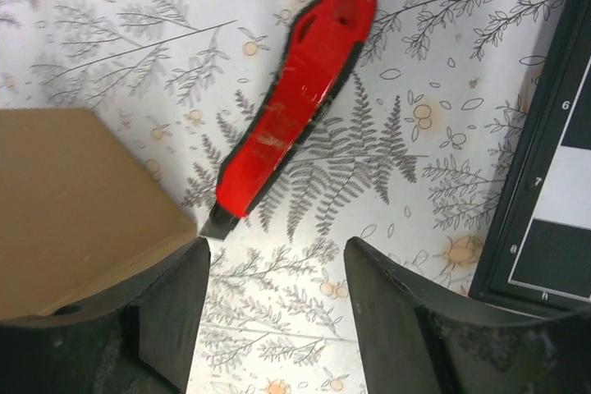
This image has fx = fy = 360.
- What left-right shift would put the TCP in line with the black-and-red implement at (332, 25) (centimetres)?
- Right: 3 centimeters
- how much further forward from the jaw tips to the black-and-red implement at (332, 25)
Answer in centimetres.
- 10 centimeters
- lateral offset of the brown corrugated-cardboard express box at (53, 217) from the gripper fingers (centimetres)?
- Left: 11 centimeters
